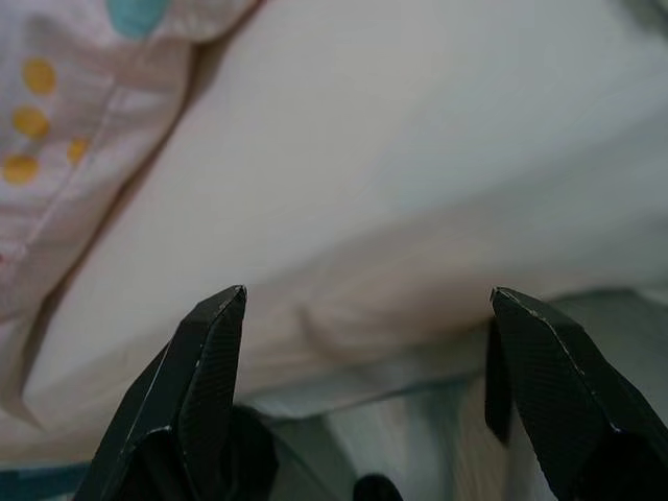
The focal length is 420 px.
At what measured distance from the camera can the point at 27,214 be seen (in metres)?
0.220

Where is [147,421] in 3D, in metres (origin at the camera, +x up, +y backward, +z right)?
(-0.028, -0.066, -0.029)

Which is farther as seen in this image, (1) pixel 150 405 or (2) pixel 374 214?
(2) pixel 374 214

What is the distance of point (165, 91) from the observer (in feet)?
0.648

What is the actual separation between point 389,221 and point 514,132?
52mm

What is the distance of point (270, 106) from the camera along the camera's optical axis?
0.635 feet

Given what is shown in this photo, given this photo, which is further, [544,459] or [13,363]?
[13,363]

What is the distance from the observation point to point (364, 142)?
163mm

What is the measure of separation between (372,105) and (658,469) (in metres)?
0.138

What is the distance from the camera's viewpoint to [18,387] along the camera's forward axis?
0.959 ft

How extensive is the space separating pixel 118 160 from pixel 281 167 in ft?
0.306

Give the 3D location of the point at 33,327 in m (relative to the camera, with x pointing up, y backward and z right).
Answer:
(-0.055, -0.280, -0.201)

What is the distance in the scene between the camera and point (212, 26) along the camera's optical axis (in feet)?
0.624

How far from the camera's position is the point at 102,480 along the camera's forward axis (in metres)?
0.060

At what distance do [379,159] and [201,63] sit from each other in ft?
0.381

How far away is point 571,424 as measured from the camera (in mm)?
76

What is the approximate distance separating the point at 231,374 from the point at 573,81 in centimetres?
12.5

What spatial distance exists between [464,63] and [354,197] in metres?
0.061

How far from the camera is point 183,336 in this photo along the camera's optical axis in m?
0.082

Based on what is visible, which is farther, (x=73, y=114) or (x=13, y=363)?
(x=13, y=363)

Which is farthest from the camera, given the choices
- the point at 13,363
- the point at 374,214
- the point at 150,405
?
the point at 13,363

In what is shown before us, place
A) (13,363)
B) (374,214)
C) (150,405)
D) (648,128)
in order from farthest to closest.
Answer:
(13,363)
(374,214)
(648,128)
(150,405)

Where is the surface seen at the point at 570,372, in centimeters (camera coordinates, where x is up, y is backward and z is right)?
(-2.3, -7.7, 4.4)
